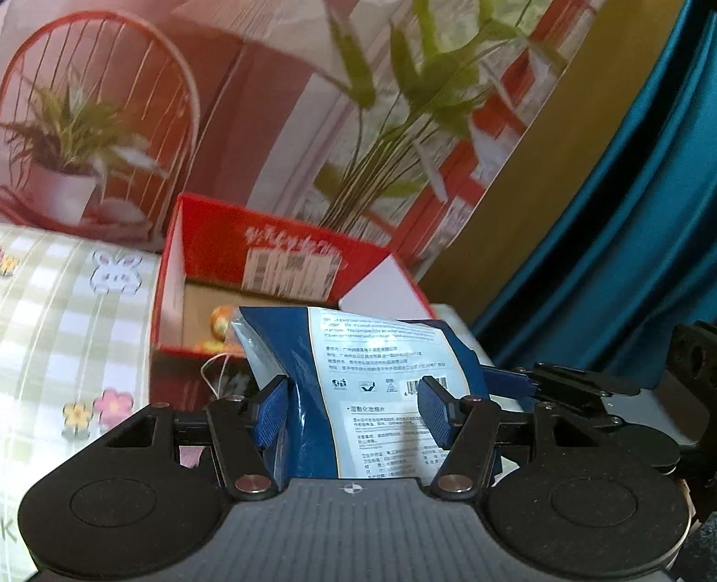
[request] The soft blue pack at (383, 354) closer than 30 centimeters to the lens? Write 1 for yes and 0 for no.
[reply] 1
[request] How far is the teal curtain at (636, 221) from me, looking through this camera?
[reply] 46.7 centimeters
[request] How far from the camera would you say point (317, 96) is?
[reply] 43.7 centimeters
[request] Tell me how far into the scene the checked tablecloth at (62, 290) sits, measured from the camera.
[reply] 29.2 centimeters
[request] Hey, which is nearer the camera, point (338, 176) or the open red strawberry box at (278, 230)?
[reply] the open red strawberry box at (278, 230)
[request] More than 120 centimeters between the camera and point (276, 205)? Write 1 for yes and 0 for no.
[reply] 0
